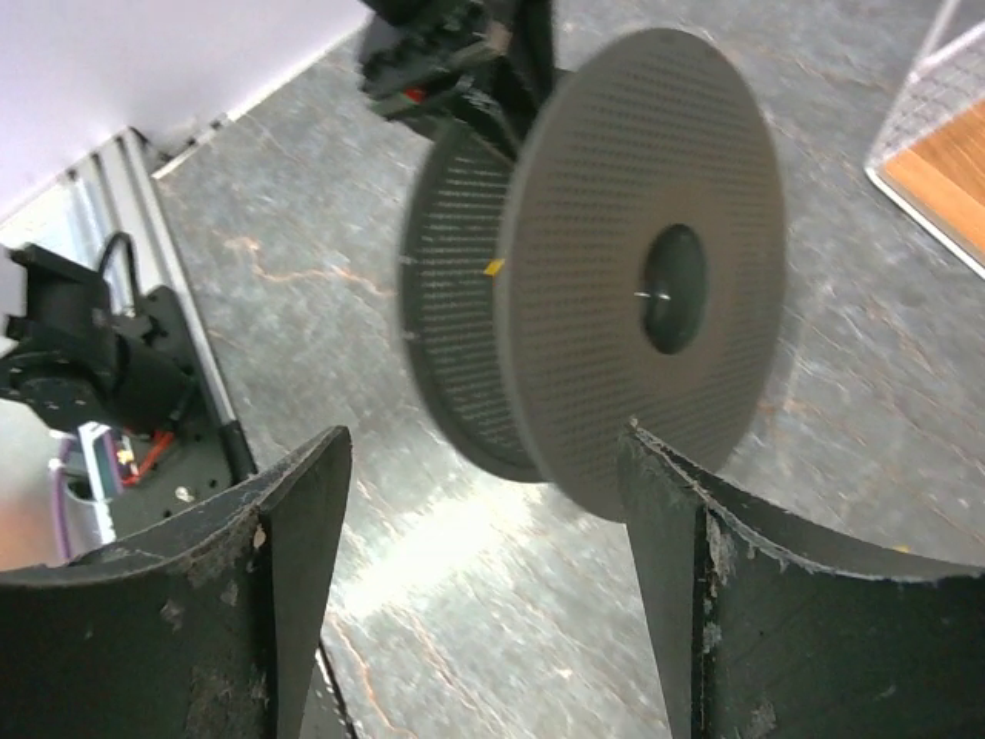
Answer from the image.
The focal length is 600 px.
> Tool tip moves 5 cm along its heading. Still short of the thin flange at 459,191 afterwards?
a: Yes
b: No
a: Yes
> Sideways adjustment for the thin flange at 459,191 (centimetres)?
Left by 0.8 cm
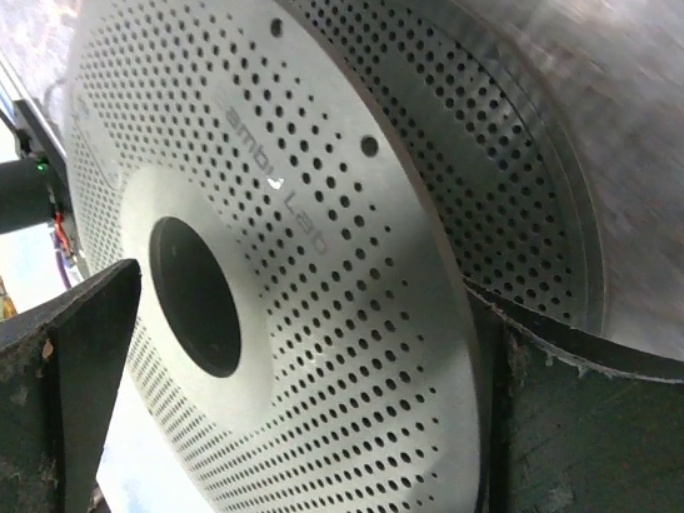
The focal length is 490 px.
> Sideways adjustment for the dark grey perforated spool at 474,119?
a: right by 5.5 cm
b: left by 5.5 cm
a: right by 5.5 cm
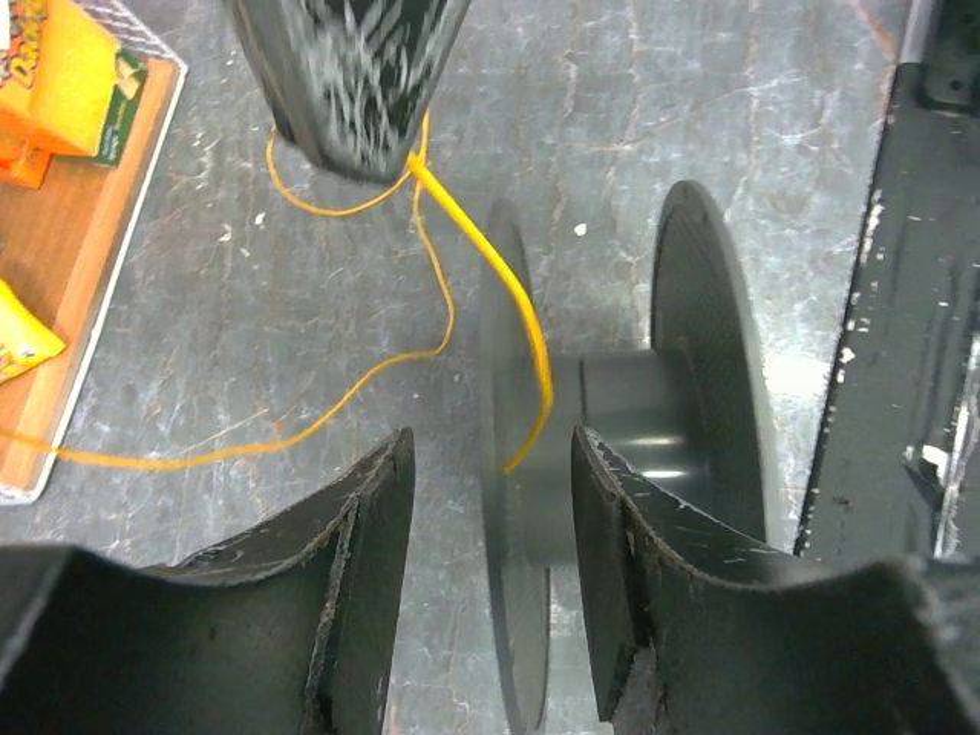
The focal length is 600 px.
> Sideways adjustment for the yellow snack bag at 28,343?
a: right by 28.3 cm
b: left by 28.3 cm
b: left by 28.3 cm
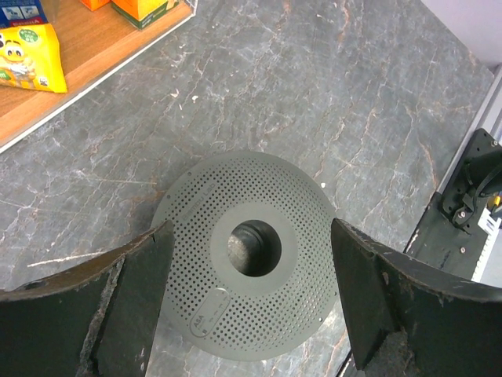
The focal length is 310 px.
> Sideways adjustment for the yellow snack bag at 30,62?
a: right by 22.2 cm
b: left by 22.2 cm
b: left by 22.2 cm
